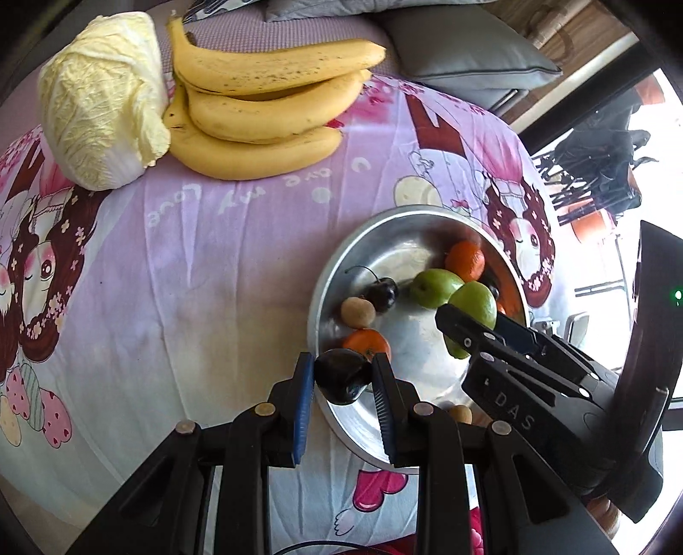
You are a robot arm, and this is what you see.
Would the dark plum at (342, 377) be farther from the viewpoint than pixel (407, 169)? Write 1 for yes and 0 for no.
0
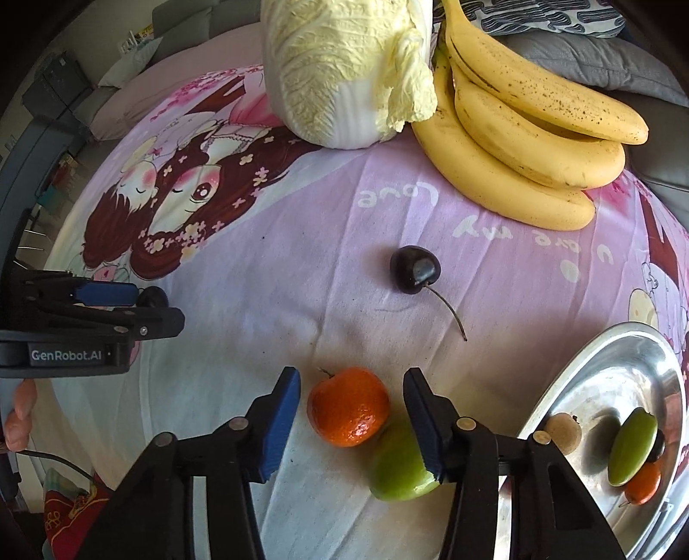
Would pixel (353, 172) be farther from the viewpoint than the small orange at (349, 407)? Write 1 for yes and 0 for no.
1
